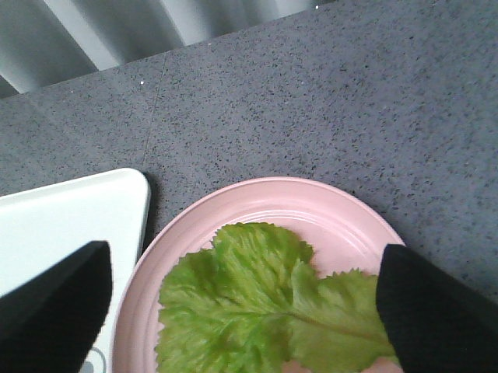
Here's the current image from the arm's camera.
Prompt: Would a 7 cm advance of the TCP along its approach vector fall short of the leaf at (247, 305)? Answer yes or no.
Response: Yes.

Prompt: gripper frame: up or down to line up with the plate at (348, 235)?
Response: You'd move down.

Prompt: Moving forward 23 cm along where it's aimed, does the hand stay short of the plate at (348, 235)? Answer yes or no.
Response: No.

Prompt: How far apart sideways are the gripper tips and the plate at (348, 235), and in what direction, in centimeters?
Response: 7.0 cm right or so.

